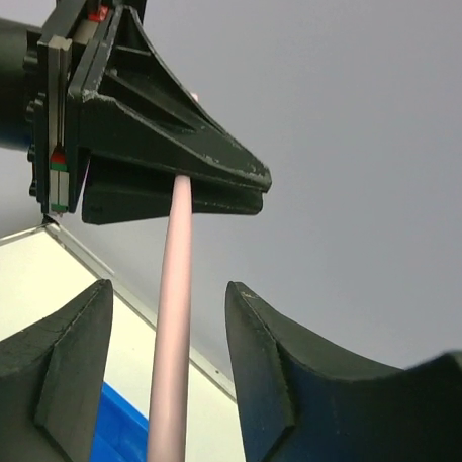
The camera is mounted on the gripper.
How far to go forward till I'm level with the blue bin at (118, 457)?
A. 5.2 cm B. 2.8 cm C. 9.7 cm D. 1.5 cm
B
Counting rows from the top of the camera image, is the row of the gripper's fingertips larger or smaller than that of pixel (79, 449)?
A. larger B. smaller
B
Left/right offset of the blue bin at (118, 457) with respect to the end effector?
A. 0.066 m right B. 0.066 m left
B
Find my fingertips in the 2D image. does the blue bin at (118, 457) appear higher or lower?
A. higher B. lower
B
